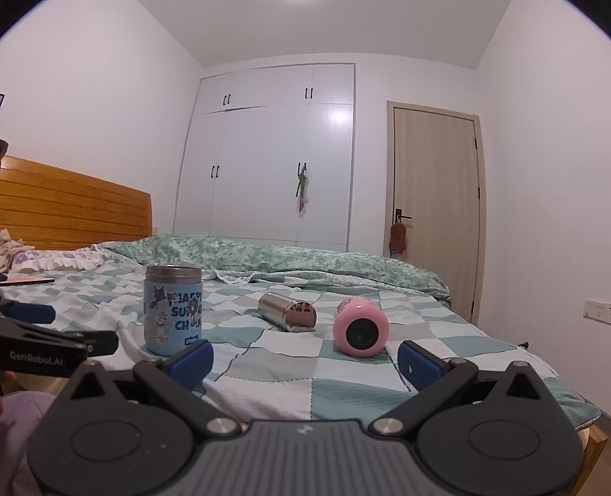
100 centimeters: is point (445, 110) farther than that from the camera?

Yes

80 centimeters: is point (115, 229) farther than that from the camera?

Yes

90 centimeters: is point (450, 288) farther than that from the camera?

Yes

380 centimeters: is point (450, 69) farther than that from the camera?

No

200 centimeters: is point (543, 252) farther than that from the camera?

No

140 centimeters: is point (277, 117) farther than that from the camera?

Yes

